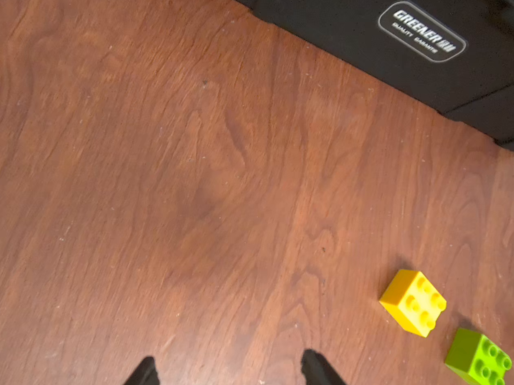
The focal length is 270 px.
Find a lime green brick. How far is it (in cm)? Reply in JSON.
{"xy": [478, 361], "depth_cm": 20.8}
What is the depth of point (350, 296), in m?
0.207
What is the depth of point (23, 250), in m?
0.159
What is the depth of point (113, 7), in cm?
18.4
